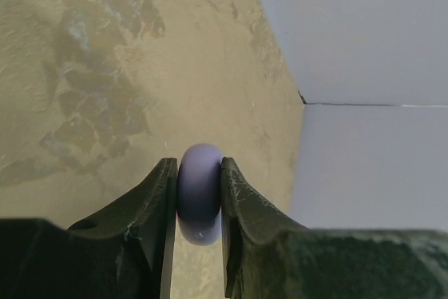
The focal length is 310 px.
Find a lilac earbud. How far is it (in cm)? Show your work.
Location: (198, 185)
Edges: (198, 245), (199, 144)
Size in the image = √((199 - 198)² + (245 - 144)²) = 101 px
Real size ≈ 4.5 cm
Distance from the camera = focal length · real size / size in the image = 310 · 4.5 / 101 = 13.8 cm
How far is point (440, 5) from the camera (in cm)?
44.0
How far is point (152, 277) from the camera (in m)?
0.083
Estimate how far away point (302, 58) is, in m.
0.617
